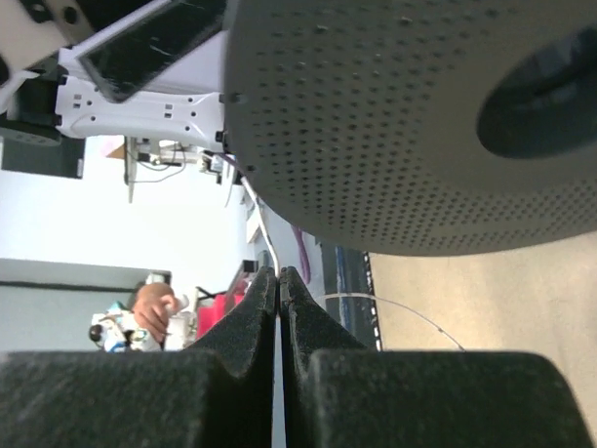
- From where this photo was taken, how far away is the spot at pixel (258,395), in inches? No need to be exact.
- It's 2 in away.
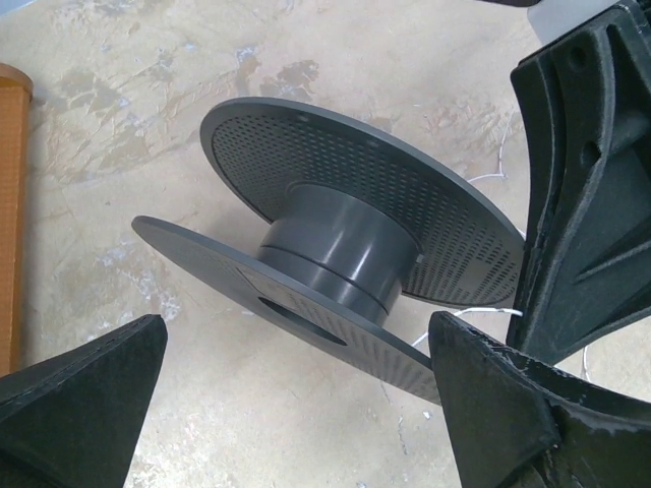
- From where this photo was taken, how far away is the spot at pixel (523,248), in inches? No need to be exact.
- It's 7 in away.
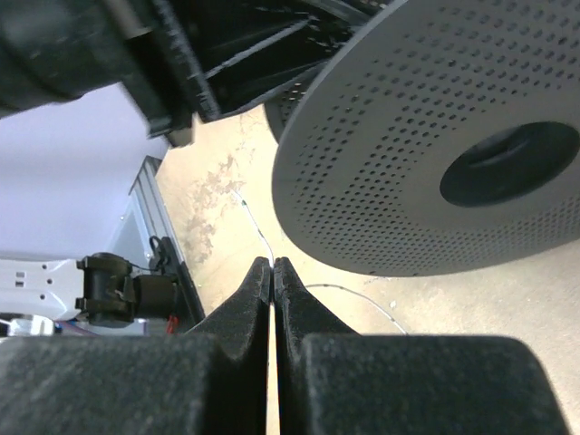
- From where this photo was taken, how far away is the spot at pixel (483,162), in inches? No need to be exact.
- It's 7 in away.
